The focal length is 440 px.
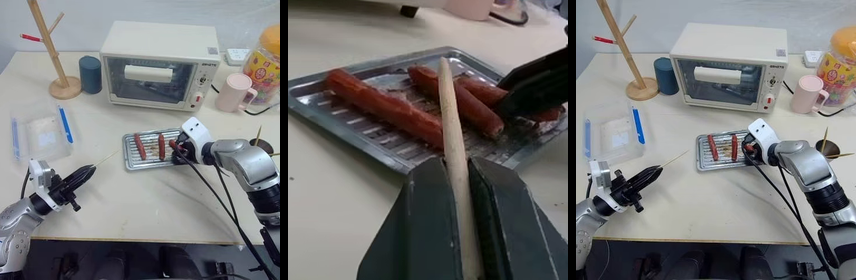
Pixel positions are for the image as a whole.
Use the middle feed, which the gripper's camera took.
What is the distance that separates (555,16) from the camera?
2.722 feet

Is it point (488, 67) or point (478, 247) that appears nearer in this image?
point (478, 247)

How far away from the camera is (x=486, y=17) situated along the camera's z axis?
25.15 inches

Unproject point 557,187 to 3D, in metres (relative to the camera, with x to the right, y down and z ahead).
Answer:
(0.086, 0.032, 0.295)

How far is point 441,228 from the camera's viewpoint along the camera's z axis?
69 millimetres

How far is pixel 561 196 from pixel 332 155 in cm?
15.1

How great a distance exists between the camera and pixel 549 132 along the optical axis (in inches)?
13.92

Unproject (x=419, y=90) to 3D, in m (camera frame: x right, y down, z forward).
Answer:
(-0.008, -0.038, 0.347)

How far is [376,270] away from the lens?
0.066m

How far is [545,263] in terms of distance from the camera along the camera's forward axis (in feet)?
0.212

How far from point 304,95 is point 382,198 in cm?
9.4

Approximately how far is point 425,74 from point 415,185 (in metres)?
0.272

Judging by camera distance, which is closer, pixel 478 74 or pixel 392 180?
pixel 392 180

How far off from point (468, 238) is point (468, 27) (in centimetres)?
51.8

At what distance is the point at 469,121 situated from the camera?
0.318 m

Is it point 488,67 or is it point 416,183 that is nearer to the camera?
point 416,183

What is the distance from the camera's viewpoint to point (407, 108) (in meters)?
0.272
